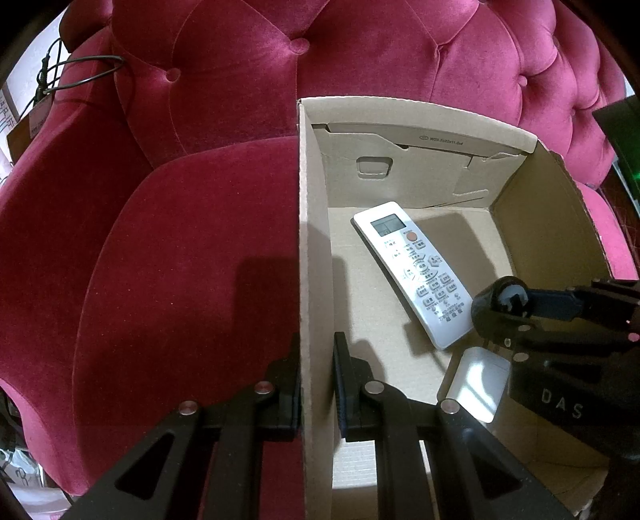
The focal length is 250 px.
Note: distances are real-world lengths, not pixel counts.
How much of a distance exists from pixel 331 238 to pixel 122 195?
0.317 metres

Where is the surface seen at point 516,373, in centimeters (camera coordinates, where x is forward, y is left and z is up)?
(6.3, -7.5, -3.6)

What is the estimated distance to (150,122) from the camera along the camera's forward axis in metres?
0.263

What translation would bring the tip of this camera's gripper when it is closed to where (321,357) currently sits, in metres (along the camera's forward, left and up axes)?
(-0.044, -0.003, 0.005)

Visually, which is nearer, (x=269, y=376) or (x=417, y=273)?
(x=269, y=376)

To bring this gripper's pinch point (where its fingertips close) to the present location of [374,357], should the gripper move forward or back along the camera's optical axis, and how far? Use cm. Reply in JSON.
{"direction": "forward", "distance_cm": 4.3}

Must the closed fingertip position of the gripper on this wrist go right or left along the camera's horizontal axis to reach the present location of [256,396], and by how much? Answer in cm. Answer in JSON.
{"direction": "left", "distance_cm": 1.9}

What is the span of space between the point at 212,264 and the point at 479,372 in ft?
0.778

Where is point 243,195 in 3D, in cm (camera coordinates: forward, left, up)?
(25.1, 7.7, 8.7)

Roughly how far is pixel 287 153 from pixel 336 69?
5.22 inches

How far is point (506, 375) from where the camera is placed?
13.1cm

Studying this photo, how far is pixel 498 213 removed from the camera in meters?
0.210

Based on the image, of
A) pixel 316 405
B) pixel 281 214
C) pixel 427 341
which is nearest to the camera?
pixel 316 405

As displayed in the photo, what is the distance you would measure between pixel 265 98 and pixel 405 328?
1.044ft

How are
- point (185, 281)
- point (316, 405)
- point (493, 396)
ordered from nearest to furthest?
point (316, 405) → point (493, 396) → point (185, 281)

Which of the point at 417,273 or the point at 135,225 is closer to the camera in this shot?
the point at 417,273

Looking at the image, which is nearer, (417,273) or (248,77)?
(417,273)

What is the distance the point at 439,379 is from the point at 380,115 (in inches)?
7.74

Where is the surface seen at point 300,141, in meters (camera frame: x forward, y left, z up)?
(0.115, 0.007, 0.070)

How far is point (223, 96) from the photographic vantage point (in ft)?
0.830

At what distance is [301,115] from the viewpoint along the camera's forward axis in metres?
0.127

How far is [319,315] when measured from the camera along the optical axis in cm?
9.4

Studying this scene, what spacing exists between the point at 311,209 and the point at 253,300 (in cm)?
11.4

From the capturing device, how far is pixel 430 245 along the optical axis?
0.612ft

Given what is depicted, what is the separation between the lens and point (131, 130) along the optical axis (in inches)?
10.34

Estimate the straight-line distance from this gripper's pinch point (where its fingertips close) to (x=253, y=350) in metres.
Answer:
0.068

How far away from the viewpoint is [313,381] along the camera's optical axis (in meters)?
0.073
